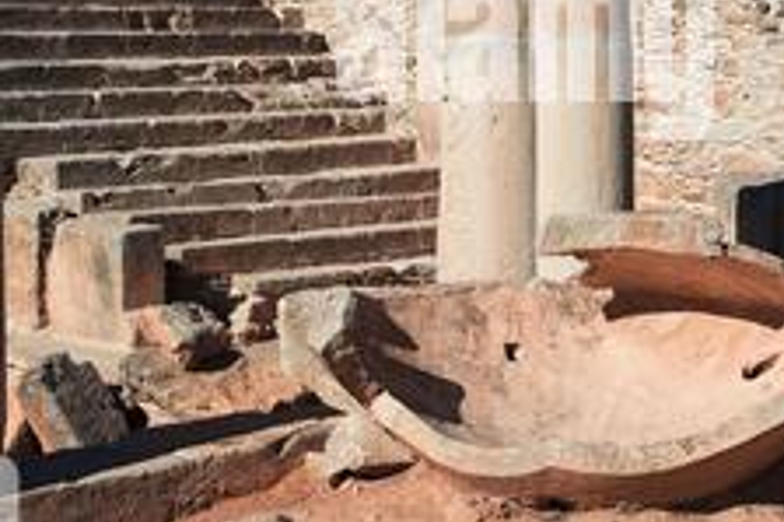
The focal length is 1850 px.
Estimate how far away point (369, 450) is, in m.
6.395
